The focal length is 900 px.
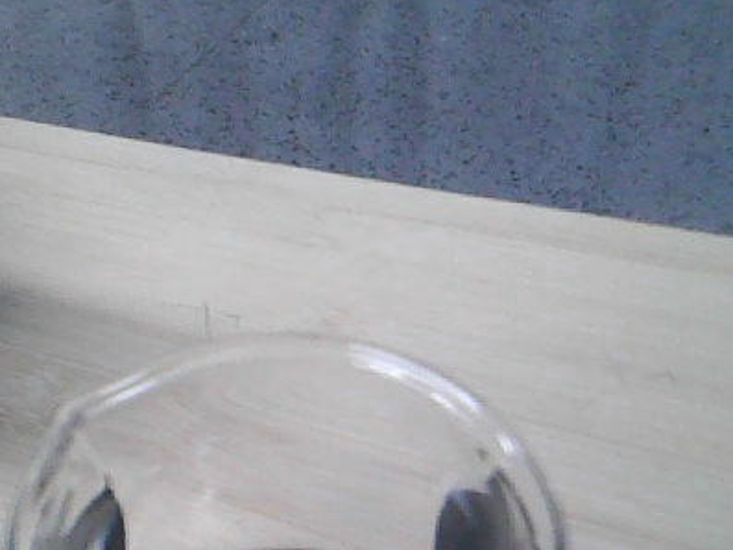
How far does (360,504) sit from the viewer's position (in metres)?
0.13

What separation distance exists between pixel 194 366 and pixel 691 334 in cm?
13.0

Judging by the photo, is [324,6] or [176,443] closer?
[176,443]

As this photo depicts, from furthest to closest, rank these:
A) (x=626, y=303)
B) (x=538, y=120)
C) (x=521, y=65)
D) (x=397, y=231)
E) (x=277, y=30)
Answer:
(x=277, y=30), (x=521, y=65), (x=538, y=120), (x=397, y=231), (x=626, y=303)

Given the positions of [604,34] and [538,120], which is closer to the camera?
[538,120]

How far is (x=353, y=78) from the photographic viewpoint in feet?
1.17

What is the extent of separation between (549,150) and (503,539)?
223 millimetres

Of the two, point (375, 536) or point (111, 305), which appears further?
point (111, 305)

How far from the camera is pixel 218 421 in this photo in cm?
11.1

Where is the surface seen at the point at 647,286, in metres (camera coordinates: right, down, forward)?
(0.064, 0.003, 0.214)

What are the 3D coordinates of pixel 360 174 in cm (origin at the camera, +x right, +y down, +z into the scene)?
(-0.2, -3.3, 29.7)

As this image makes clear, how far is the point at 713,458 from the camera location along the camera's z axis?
17.2 cm

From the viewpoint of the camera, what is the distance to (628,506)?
0.16 meters

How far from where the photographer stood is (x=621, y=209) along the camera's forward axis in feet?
0.91

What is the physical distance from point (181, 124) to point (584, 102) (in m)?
0.14

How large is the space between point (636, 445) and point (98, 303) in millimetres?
124

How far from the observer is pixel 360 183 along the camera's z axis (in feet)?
0.84

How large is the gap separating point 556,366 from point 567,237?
0.05 metres

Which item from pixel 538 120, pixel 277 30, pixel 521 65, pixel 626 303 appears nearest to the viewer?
pixel 626 303

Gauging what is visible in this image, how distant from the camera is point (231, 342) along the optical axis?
201mm

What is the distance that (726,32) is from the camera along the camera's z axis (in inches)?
14.89

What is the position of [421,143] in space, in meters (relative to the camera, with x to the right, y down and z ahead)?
(0.019, -0.045, 0.313)

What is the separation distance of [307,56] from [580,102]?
0.11 metres
